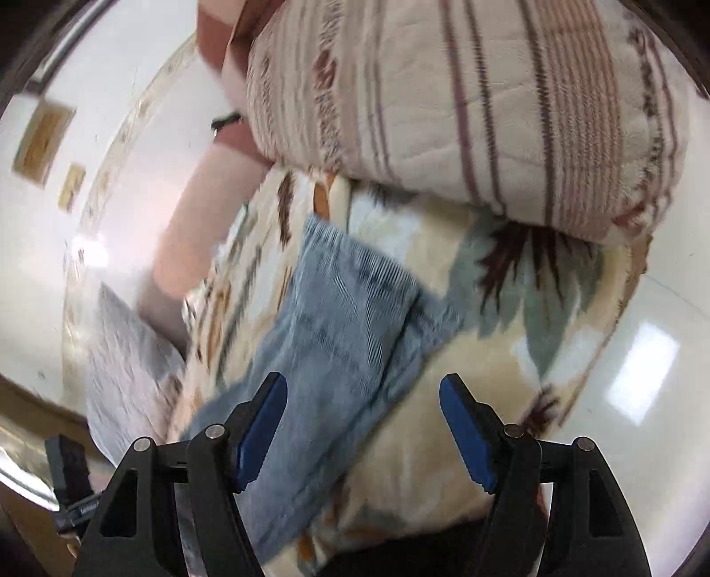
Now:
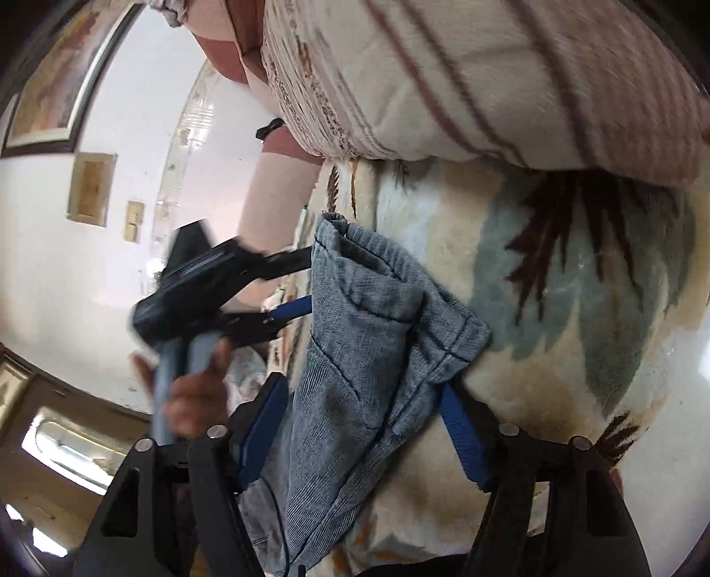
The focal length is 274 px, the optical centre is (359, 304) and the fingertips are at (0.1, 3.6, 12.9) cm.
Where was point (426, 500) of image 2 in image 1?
[402, 463]
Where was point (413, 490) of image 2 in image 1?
[388, 457]
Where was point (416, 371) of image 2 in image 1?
[410, 344]
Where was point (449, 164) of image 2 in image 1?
[434, 198]
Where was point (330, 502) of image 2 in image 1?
[305, 481]
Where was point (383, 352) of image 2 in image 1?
[386, 327]
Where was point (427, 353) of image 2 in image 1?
[420, 331]
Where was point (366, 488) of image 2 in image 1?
[345, 462]
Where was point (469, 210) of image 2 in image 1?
[447, 233]
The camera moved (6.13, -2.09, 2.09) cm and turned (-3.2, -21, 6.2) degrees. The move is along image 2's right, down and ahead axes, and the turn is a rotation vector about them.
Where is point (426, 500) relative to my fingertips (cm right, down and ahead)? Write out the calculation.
In image 1: (402, 463)
Lens distortion: large, but it has little effect on this depth
Corrected for the turn = (402, 463) rotated by (3.2, 21, -6.2) degrees = (532, 453)
Disparity in x = 532 − 426 = 106 px
Pixels from centre = 532 − 359 = 173 px
Depth = (focal length × move right − pixels from centre × move ahead) / disparity = (274 × 6.13 − 173 × 2.09) / 106 = (1679.62 − 361.57) / 106 = 1318.05 / 106 = 12.4 cm
Right of the camera ≈ 3.9 cm
Down from the camera ≈ 11.3 cm
Offset = (right, down, depth) − fingertips = (3.9, 11.3, 12.4) − (0.1, 3.6, 12.9) = (3.8, 7.7, -0.5) cm
If I closed now, would that point be between the fingertips? no
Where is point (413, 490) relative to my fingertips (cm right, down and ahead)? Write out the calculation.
In image 1: (388, 457)
Lens distortion: large, but it has little effect on this depth
Corrected for the turn = (388, 457) rotated by (3.2, 21, -6.2) degrees = (514, 445)
Disparity in x = 514 − 413 = 101 px
Pixels from centre = 514 − 359 = 155 px
Depth = (focal length × move right − pixels from centre × move ahead) / disparity = (274 × 6.13 − 155 × 2.09) / 101 = (1679.62 − 323.95) / 101 = 1355.67 / 101 = 13.4 cm
Right of the camera ≈ 3.3 cm
Down from the camera ≈ 11.2 cm
Offset = (right, down, depth) − fingertips = (3.3, 11.2, 13.4) − (0.1, 3.6, 12.9) = (3.2, 7.6, 0.5) cm
If I closed now, would that point be between the fingertips? no
